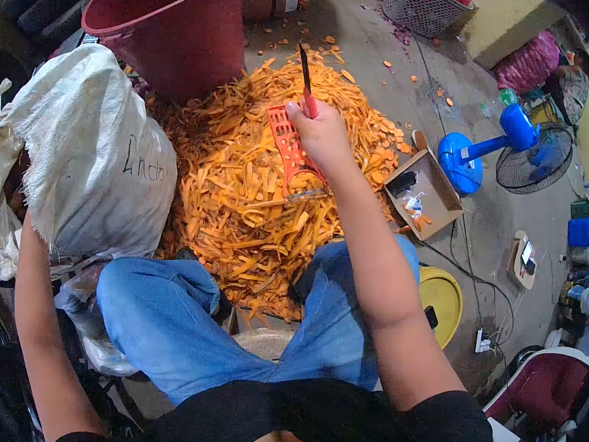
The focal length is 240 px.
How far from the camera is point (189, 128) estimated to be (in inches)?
28.69

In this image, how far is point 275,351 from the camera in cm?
48.6

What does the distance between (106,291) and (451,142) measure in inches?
50.28

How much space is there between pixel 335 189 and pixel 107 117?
380 mm

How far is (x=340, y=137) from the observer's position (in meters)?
0.247

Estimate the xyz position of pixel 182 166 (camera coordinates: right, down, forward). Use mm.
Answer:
(-376, -189, 724)

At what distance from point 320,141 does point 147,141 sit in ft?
1.319

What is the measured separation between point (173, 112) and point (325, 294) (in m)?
0.797

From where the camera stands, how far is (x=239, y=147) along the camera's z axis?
1.994 ft

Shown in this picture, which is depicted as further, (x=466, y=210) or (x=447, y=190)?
(x=466, y=210)

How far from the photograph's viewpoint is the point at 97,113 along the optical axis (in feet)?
0.845

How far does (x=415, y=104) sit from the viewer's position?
2.937 ft

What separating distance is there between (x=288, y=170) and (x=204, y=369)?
340mm

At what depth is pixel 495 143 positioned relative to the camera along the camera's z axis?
0.721m

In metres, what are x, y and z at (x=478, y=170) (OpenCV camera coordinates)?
(0.901, -0.251, 0.873)

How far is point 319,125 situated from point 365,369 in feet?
1.212

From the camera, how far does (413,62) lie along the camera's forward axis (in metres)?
0.903

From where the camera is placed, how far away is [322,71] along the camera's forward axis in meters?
0.764

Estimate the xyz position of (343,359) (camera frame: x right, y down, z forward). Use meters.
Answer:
(0.082, 0.220, 0.327)
